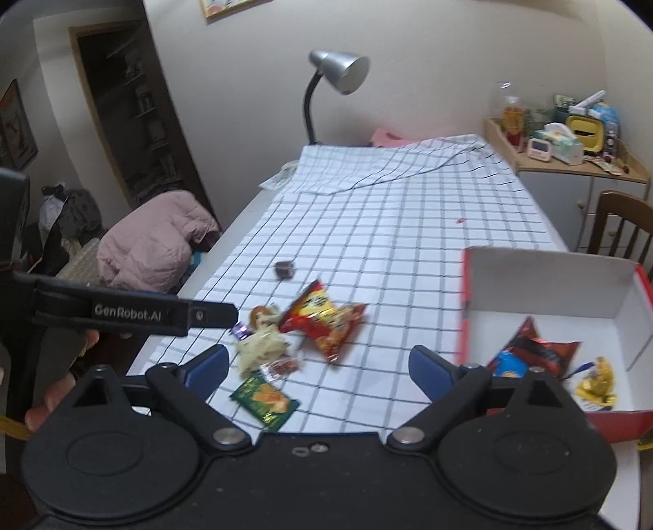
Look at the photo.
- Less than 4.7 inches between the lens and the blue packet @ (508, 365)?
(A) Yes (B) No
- (B) No
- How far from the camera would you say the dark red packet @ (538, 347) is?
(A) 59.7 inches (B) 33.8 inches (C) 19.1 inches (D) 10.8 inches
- (D) 10.8 inches
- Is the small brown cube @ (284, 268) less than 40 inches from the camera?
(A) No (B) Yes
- (B) Yes
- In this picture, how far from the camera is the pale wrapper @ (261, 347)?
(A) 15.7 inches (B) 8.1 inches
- (A) 15.7 inches
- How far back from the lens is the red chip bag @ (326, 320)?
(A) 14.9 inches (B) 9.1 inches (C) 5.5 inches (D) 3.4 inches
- (A) 14.9 inches
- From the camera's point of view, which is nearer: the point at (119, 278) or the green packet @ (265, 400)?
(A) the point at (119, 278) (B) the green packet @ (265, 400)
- (B) the green packet @ (265, 400)
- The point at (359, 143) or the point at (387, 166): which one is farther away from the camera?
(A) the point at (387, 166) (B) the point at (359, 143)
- (B) the point at (359, 143)
